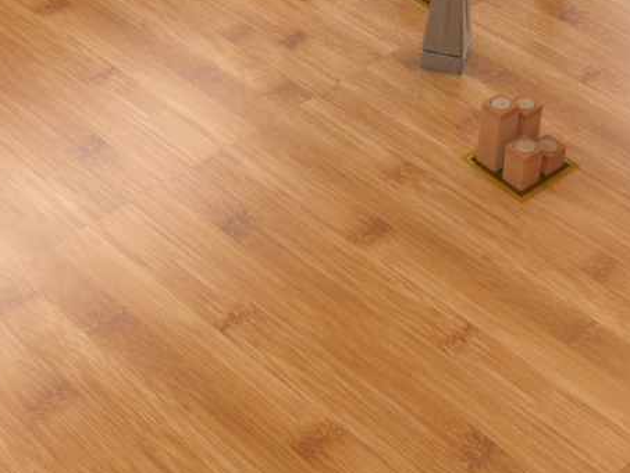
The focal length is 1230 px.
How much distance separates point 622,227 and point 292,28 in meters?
0.75

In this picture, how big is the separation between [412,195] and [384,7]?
1.75 feet

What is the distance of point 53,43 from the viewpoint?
2244 millimetres

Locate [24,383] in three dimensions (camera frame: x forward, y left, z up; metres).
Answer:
(1.70, 0.38, -0.19)

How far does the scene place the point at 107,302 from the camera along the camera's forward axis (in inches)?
70.7

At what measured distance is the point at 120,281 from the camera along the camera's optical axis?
183 centimetres

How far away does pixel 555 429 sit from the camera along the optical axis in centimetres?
163

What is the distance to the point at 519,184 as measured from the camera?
195cm

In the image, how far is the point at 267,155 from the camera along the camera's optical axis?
2.02 m

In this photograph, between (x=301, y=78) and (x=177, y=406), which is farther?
(x=301, y=78)

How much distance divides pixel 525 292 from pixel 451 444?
0.29m

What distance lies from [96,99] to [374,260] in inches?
23.7

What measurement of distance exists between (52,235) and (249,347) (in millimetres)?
374

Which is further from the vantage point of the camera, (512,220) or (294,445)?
(512,220)

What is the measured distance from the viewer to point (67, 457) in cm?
161

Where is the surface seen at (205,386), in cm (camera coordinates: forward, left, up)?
(169, 14, -20)

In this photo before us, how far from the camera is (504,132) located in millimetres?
1936

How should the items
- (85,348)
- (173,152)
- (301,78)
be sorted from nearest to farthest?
(85,348) → (173,152) → (301,78)

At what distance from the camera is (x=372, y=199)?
1945 mm

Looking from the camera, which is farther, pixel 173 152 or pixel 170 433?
pixel 173 152

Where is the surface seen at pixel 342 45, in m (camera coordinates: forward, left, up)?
(2.24, -0.05, 0.35)

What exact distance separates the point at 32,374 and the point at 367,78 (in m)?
0.80

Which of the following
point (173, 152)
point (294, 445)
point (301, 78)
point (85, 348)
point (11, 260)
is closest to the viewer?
point (294, 445)
